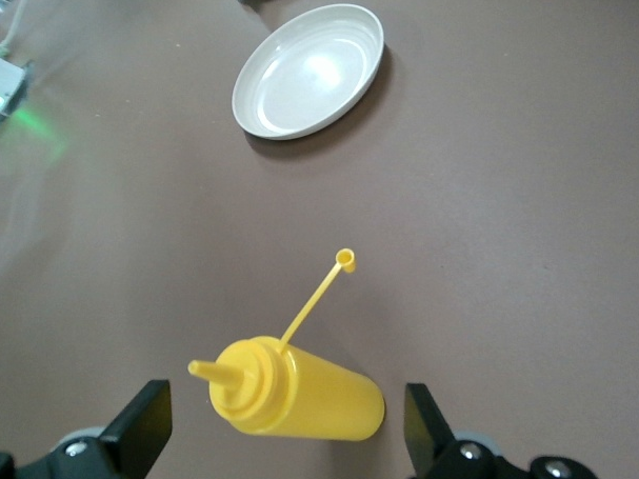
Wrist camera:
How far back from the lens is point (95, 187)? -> about 61.8 cm
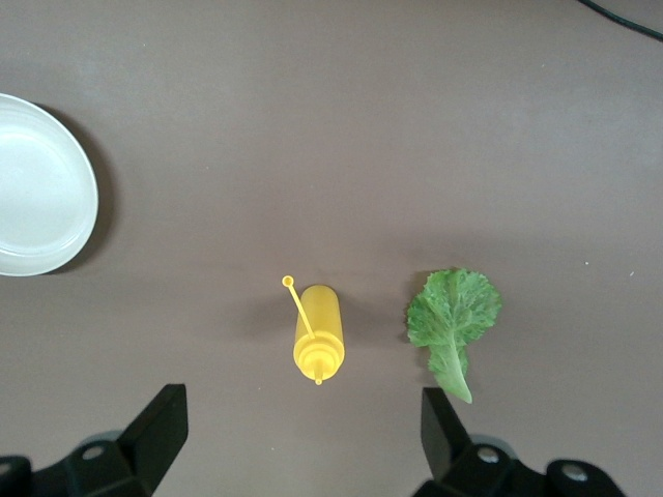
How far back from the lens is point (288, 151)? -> about 45.9 cm
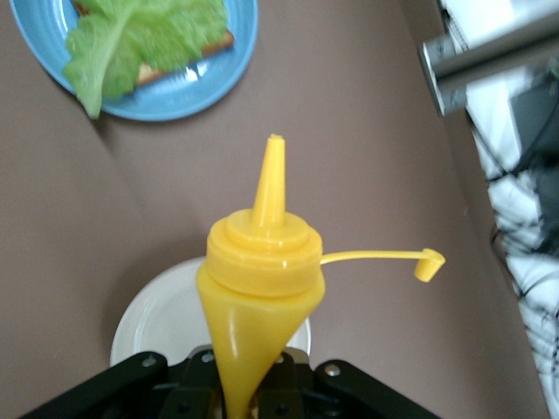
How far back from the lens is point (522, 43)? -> about 28.4 cm
